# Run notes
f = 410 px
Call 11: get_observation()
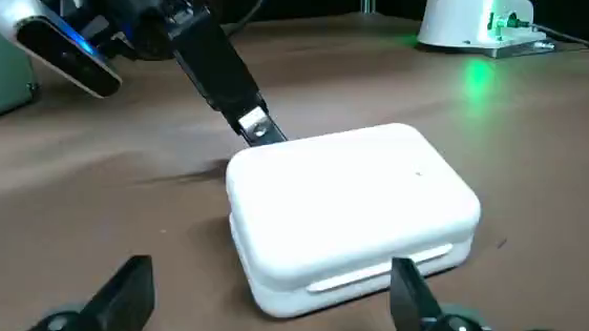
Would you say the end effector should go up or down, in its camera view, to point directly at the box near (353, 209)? Up
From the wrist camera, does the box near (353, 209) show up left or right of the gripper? Right
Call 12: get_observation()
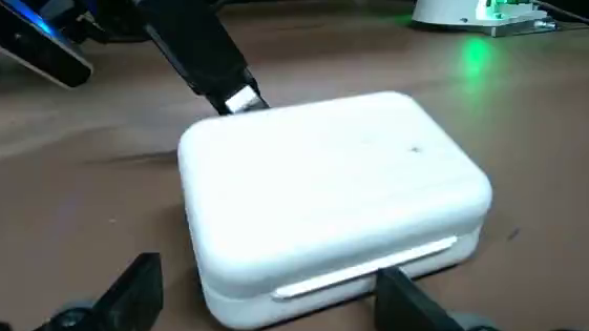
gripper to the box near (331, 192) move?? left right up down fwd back Right by 0.8 in, up by 1.2 in, back by 0.5 in
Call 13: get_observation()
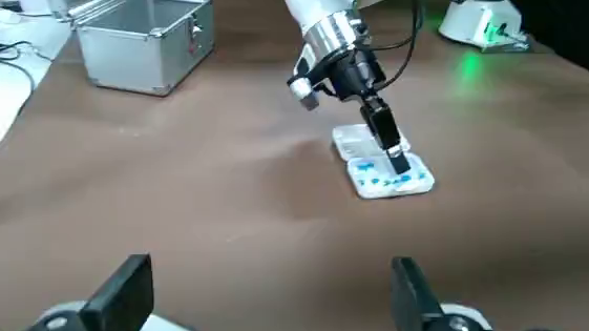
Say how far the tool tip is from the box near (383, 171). Around 17.0 in
